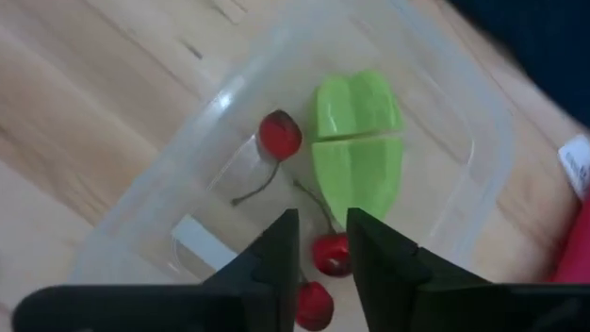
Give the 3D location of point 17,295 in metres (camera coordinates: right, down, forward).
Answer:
(-0.118, 0.055, 0.128)

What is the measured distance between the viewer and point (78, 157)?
0.454 feet

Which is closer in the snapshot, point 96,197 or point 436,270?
point 436,270

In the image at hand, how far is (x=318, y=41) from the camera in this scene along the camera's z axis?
17.9 centimetres

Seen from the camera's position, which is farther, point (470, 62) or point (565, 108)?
point (565, 108)

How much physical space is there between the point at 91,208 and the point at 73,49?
2.96 inches

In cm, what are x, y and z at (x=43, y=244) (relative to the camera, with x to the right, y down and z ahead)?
(-11.0, 3.4, 13.2)

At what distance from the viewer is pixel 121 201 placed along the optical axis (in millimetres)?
142

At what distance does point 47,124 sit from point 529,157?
0.297 m

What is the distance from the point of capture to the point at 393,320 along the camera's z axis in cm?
6.8

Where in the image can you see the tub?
(463, 107)

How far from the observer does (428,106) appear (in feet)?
0.652

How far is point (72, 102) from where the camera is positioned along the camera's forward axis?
0.139m

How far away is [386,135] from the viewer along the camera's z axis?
0.147 m

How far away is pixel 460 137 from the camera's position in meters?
0.205

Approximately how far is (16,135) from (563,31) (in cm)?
34.8

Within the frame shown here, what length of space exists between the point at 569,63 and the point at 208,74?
26.8 centimetres

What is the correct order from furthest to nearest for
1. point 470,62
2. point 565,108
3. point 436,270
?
point 565,108
point 470,62
point 436,270
